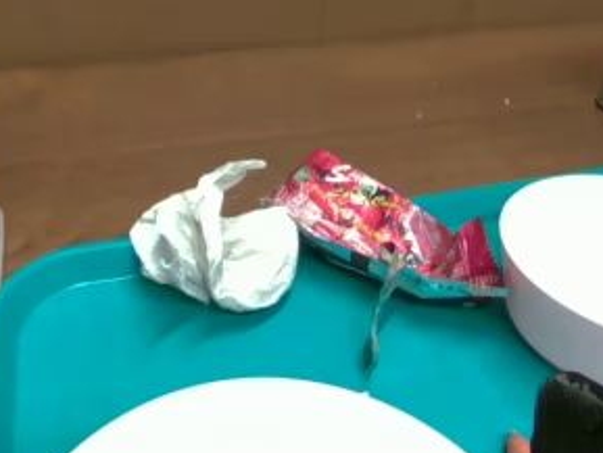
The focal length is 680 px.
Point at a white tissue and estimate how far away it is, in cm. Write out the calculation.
Pixel: (224, 259)
Edge pixels: (152, 281), (287, 215)
Apparent size = sqrt((287 - 152)**2 + (281 - 215)**2) = 150 px
Actual size ~ 7.6 cm
Distance from the camera = focal length * actual size / apparent size = 680 * 7.6 / 150 = 34.5 cm
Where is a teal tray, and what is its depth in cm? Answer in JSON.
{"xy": [103, 341], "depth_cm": 32.6}
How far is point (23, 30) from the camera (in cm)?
59.5
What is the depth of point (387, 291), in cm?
32.5
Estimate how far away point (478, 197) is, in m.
0.398
